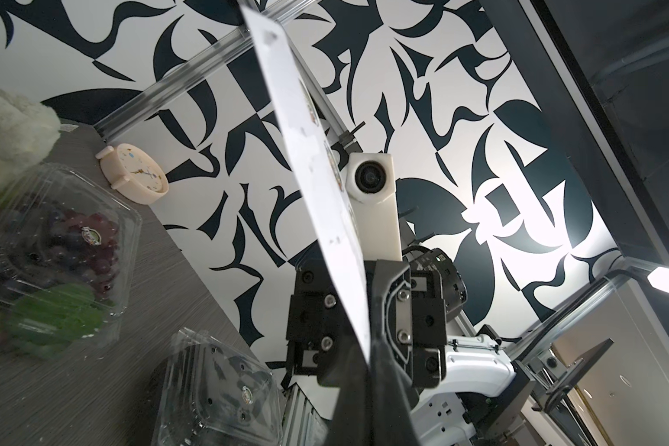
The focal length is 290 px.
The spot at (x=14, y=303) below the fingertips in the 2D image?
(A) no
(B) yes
(A) no
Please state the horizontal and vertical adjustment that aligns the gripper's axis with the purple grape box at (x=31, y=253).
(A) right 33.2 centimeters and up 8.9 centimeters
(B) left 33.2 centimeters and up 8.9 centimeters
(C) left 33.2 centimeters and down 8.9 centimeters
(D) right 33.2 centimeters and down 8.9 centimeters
(C) left 33.2 centimeters and down 8.9 centimeters
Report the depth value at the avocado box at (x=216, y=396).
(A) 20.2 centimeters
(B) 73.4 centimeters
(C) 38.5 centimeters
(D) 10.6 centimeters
(C) 38.5 centimeters
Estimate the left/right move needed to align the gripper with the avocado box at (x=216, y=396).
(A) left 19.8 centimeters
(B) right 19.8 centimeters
(A) left 19.8 centimeters
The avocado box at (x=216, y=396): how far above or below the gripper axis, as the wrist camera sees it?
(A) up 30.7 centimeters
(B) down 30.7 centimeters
(B) down 30.7 centimeters
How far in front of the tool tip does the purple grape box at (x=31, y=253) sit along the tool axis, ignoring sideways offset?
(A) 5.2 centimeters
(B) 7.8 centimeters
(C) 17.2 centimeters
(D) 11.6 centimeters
(C) 17.2 centimeters
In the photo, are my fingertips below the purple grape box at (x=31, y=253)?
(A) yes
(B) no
(A) yes
